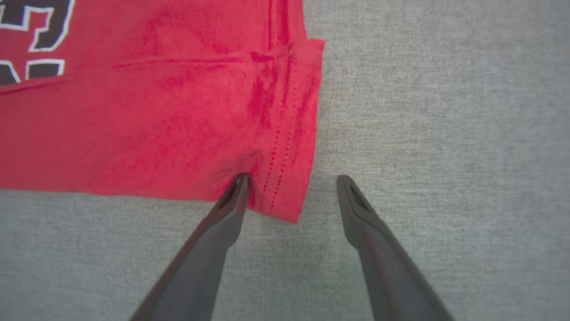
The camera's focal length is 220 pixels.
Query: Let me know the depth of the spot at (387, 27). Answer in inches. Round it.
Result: 4 in
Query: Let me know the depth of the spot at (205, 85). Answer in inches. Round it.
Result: 4 in
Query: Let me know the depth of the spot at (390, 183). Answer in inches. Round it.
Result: 4 in
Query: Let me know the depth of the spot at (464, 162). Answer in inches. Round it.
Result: 4 in
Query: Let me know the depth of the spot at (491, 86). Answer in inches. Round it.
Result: 4 in
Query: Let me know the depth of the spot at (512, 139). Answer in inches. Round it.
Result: 4 in
